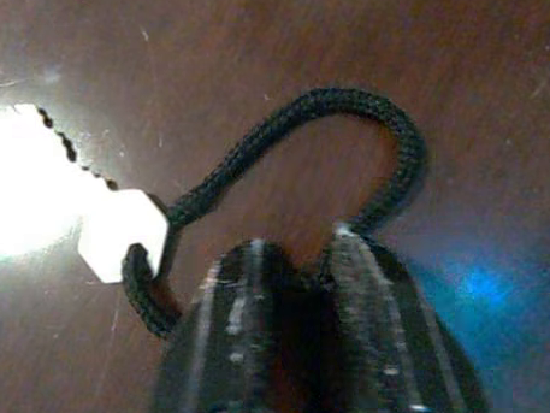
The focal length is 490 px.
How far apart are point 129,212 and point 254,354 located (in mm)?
64

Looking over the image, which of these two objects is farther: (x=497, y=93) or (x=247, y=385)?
(x=497, y=93)

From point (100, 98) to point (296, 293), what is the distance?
7.2 cm

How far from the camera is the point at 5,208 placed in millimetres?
126

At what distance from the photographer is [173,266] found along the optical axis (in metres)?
0.121

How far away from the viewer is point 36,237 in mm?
124

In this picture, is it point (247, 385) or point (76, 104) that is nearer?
point (247, 385)

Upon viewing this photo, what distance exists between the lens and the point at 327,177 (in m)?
0.119

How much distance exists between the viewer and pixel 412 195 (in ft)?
0.382

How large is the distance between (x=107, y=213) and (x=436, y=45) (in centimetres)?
9.0

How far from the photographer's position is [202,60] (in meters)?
0.126

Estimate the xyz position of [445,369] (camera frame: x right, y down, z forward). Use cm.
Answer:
(2.4, 2.2, 7.0)

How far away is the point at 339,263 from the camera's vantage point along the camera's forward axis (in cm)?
9.5

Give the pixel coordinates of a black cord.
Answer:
(341,100)

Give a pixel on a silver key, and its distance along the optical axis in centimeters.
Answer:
[117, 240], 12.1 centimeters

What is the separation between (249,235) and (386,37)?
0.059 metres

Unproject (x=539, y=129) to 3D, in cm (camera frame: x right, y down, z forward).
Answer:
(6.0, -1.8, 11.5)

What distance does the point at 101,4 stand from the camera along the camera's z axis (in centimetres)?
13.1
